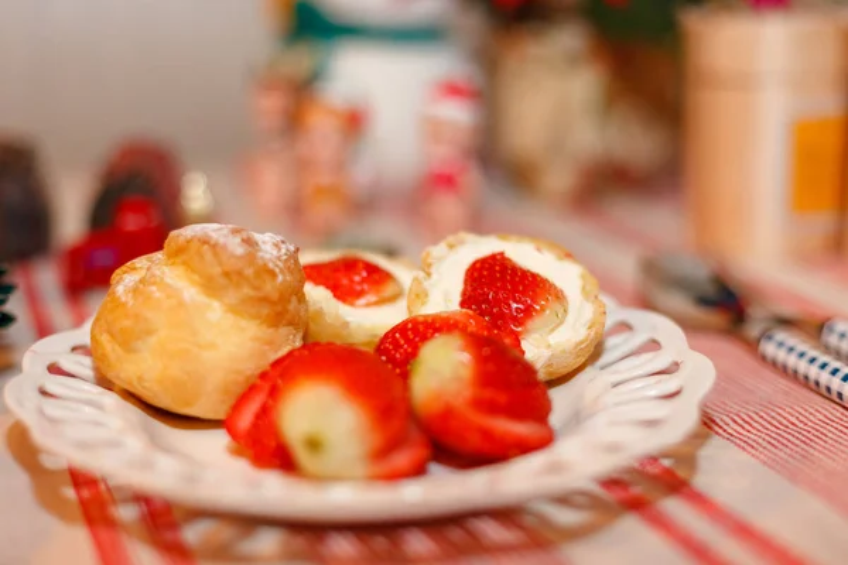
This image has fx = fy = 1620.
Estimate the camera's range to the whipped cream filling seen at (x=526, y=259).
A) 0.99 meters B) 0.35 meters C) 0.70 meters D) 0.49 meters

D

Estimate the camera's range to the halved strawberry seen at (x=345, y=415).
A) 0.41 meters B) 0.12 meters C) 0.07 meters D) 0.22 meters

A

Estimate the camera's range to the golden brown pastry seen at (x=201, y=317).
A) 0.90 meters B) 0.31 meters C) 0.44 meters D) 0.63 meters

C

